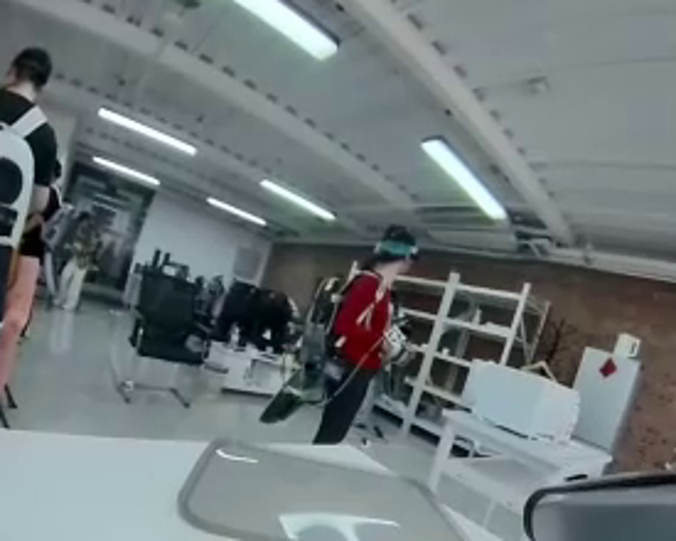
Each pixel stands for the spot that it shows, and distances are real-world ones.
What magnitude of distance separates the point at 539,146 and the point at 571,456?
2.64 meters

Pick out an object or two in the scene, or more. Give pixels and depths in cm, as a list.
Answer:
- tray (323, 497): 45.3 cm

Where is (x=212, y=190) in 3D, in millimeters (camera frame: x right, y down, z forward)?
(-2027, -1323, 6304)

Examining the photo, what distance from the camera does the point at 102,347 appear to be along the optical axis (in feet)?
12.94

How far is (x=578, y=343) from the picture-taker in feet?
11.40

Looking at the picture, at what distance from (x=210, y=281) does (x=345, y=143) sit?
11.433 ft

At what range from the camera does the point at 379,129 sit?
3.81 meters

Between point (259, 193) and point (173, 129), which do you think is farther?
point (259, 193)

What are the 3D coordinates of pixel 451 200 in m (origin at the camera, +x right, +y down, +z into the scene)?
(1.403, -0.939, 4.731)

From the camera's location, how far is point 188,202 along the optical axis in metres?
6.27

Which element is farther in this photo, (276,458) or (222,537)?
(276,458)

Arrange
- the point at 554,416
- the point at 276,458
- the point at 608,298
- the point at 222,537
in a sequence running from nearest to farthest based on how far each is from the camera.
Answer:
the point at 222,537 → the point at 276,458 → the point at 554,416 → the point at 608,298

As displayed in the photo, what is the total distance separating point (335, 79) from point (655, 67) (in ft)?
7.96

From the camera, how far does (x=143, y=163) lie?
586.8 cm

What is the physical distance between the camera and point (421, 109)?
126.55 inches

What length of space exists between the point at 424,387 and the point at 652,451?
265.7 centimetres

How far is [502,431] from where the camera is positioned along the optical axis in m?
1.34

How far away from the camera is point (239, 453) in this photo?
53.1 centimetres
